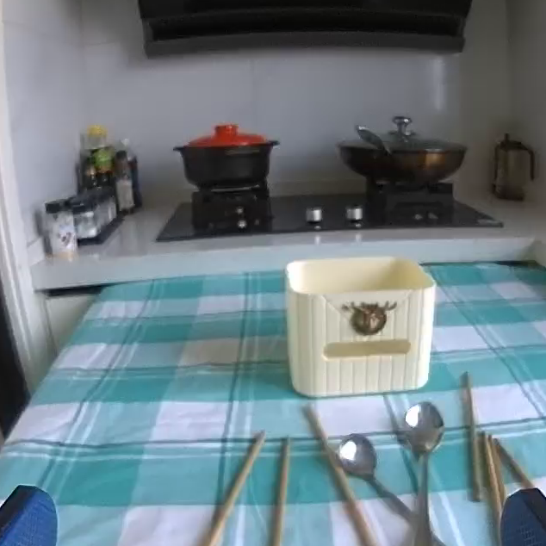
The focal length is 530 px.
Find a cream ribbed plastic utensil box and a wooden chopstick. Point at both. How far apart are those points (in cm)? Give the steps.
Cream ribbed plastic utensil box: pixel (358, 319), depth ≈ 56.2 cm
Wooden chopstick: pixel (225, 510), depth ≈ 43.4 cm
Gap across the image ≈ 21.1 cm
Depth gap = 56.2 - 43.4 = 12.8 cm
Straight-line distance = √(gap across the image² + depth gap²) = √(21.1² + 12.8²) = 24.7 cm
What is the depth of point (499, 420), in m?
0.536
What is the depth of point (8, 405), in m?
1.015
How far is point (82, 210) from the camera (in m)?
1.060
